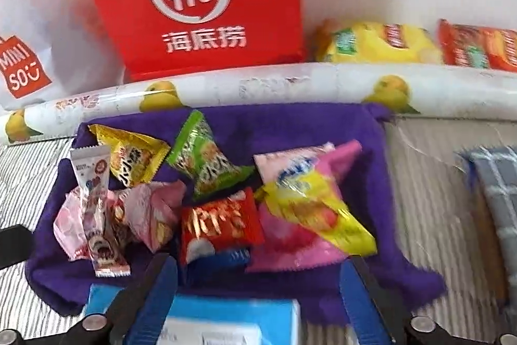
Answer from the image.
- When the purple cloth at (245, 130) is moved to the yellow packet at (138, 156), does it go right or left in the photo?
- Left
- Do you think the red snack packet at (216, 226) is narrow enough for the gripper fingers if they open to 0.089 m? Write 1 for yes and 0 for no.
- 1
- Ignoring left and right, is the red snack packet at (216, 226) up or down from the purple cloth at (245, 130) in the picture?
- Down
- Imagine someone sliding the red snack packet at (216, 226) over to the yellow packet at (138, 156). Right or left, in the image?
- Left
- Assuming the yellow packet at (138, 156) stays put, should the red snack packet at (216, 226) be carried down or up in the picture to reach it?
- Up
